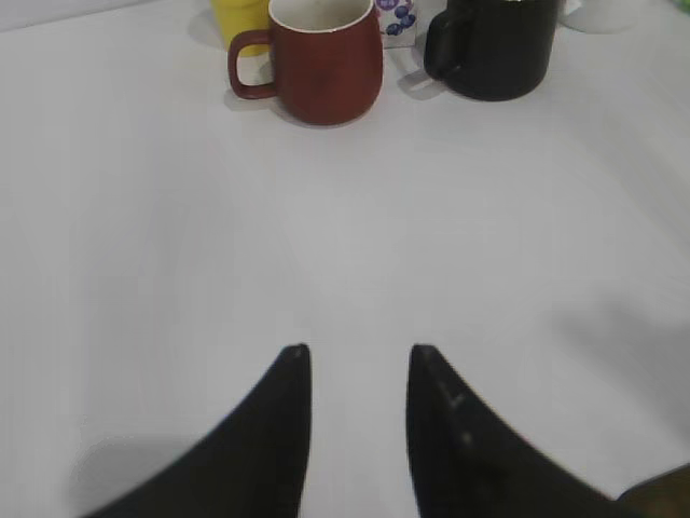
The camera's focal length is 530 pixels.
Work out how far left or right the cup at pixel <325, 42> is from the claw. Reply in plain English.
The off-center distance of the cup at pixel <325, 42> from the gripper centerline is 1.8cm left.
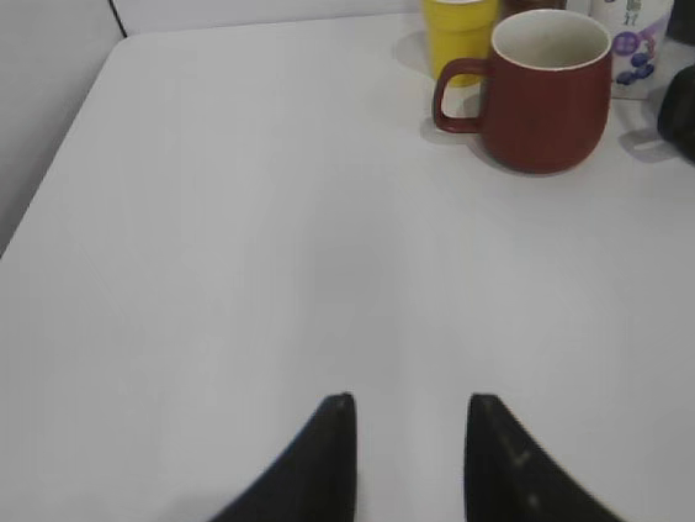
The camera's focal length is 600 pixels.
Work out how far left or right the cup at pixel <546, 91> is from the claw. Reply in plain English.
The off-center distance of the cup at pixel <546, 91> from the gripper centerline is 8.9cm right.
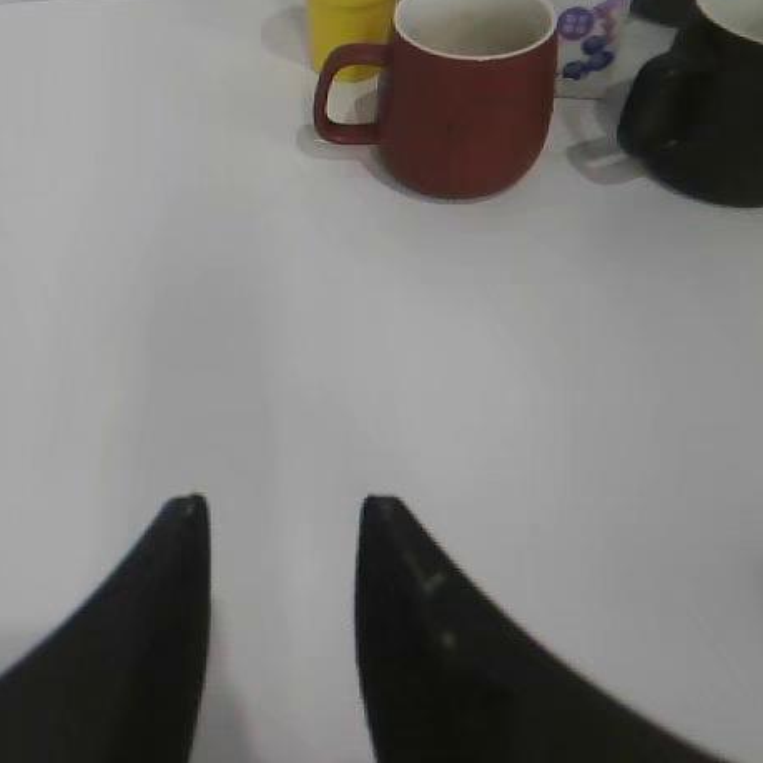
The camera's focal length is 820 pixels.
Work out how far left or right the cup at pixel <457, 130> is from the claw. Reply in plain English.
The off-center distance of the cup at pixel <457, 130> from the gripper centerline is 8.9cm right.
